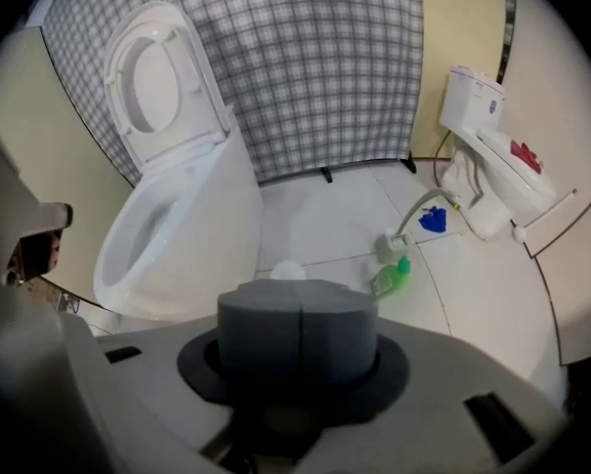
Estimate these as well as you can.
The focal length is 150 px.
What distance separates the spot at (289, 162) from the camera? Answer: about 801 mm
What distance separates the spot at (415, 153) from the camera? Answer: about 776 mm
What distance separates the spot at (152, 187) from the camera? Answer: about 383 mm
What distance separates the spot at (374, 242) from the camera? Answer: about 618 mm
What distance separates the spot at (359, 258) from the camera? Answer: about 592 mm
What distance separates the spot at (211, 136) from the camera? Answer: about 374 mm
